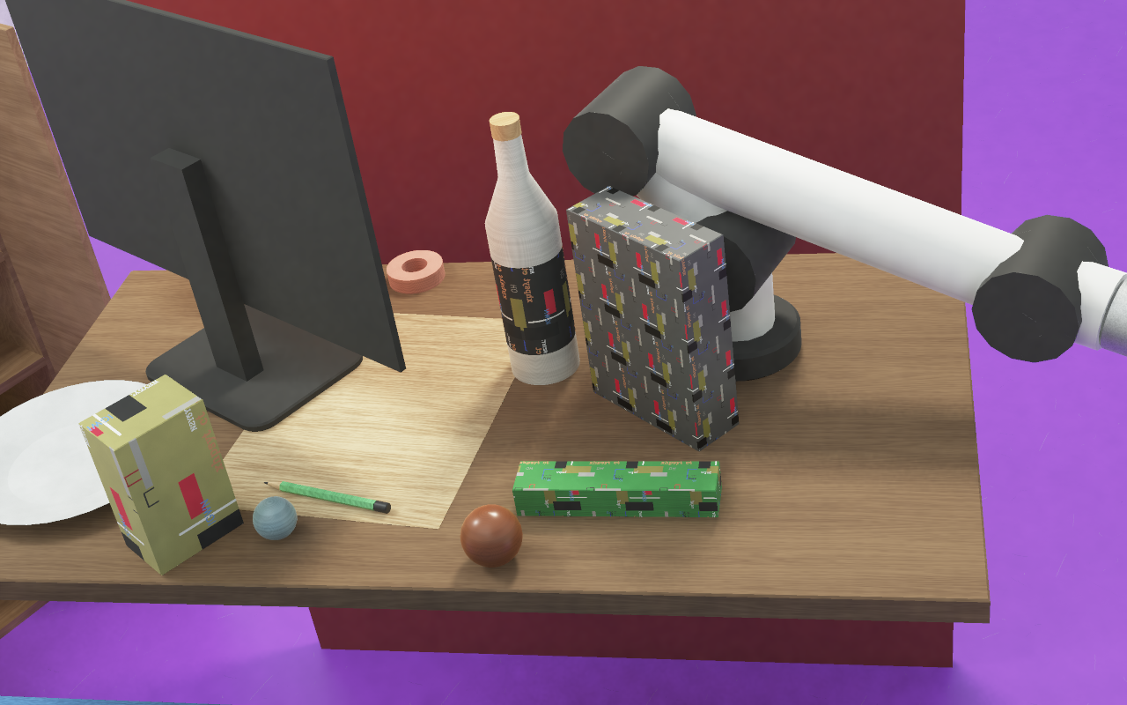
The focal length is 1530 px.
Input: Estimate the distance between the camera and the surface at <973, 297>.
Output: The z-distance from the camera to the surface at <973, 297> is 1.47 meters.
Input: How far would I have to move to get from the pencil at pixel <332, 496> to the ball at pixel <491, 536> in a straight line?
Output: The real-world distance between the pencil at pixel <332, 496> and the ball at pixel <491, 536> is approximately 0.22 meters.
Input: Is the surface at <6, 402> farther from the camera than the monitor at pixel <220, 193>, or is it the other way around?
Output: In this photo, of the surface at <6, 402> and the monitor at pixel <220, 193>, the more distant one is the surface at <6, 402>.
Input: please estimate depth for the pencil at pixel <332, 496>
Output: In this image, the depth of the pencil at pixel <332, 496> is roughly 1.54 meters.
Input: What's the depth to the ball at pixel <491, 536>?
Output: Along the camera's viewing axis, the ball at pixel <491, 536> is 1.40 meters out.
